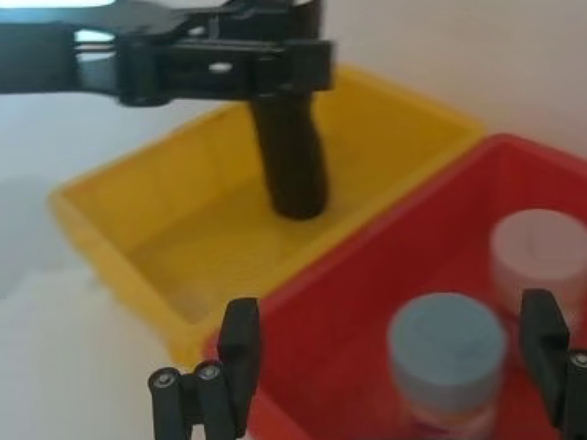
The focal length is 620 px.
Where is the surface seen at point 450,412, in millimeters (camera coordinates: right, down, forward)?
(69, 84, 273)

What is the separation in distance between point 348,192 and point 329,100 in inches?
3.61

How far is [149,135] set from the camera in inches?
23.25

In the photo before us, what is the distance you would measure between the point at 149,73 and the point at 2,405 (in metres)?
0.230

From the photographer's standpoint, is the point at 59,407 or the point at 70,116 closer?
the point at 59,407

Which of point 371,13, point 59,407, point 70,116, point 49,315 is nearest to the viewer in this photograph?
point 59,407

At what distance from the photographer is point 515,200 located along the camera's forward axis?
0.410m

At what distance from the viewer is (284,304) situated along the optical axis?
34.2 cm

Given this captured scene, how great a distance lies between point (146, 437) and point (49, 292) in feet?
0.488

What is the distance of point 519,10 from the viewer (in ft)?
1.357

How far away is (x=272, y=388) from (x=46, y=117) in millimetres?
415

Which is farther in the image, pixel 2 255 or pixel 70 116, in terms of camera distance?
pixel 70 116

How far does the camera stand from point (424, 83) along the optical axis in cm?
51.3

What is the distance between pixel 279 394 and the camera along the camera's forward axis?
1.197ft

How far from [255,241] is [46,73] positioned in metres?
0.209

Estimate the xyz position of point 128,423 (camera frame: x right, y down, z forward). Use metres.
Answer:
(-0.091, 0.113, 0.370)

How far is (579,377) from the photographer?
0.140 m

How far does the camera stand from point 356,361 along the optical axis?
37.3 centimetres

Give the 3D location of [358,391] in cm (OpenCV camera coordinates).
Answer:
(3.8, 9.7, 36.0)

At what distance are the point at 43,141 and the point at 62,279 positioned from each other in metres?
0.200

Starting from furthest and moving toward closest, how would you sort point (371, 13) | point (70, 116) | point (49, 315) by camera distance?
point (70, 116) > point (371, 13) > point (49, 315)

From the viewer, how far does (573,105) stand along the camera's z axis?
0.420 metres

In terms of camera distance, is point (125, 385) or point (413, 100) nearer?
point (125, 385)
